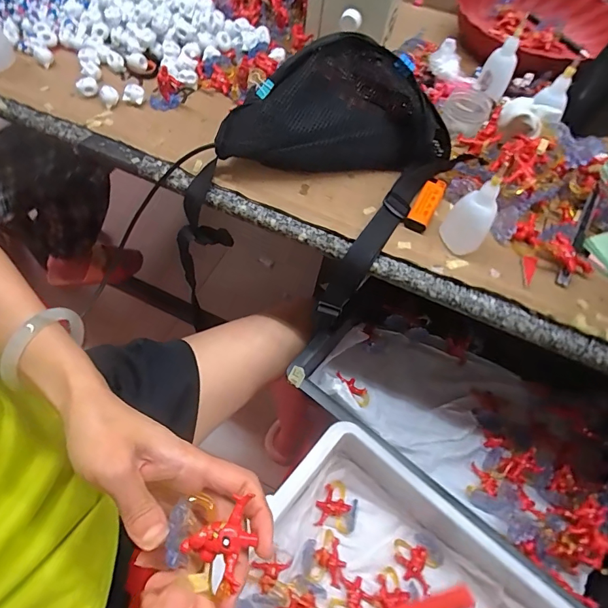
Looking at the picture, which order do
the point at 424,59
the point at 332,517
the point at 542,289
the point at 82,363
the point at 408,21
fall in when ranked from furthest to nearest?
the point at 408,21
the point at 424,59
the point at 332,517
the point at 542,289
the point at 82,363

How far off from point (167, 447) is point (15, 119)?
0.526 metres

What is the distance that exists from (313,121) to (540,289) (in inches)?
11.47

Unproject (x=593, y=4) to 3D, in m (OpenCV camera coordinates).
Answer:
(0.472, -0.492, 0.714)

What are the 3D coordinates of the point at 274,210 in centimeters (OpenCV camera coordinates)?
(-3.4, -10.5, 46.8)

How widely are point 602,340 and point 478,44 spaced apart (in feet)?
1.520

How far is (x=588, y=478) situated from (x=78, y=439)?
63.7 centimetres

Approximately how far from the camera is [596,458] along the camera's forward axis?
0.593m

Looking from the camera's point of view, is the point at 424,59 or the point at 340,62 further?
the point at 424,59

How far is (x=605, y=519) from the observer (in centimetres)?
53.9

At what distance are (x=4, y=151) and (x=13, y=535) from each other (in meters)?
0.640

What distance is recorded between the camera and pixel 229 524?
24.2 centimetres

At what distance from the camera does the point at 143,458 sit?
0.244m

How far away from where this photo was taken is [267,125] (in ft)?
1.489

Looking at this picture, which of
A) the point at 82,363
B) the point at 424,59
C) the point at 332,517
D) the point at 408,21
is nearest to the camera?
the point at 82,363

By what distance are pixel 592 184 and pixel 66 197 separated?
876mm

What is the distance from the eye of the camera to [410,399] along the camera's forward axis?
63.6cm

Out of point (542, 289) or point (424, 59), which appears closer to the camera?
point (542, 289)

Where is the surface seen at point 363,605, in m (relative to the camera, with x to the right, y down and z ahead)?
(0.068, 0.348, 0.501)

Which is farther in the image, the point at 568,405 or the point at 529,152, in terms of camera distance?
the point at 568,405

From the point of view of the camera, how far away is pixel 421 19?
76.5 centimetres

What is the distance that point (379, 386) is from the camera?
63.7cm

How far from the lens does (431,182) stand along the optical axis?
1.588ft
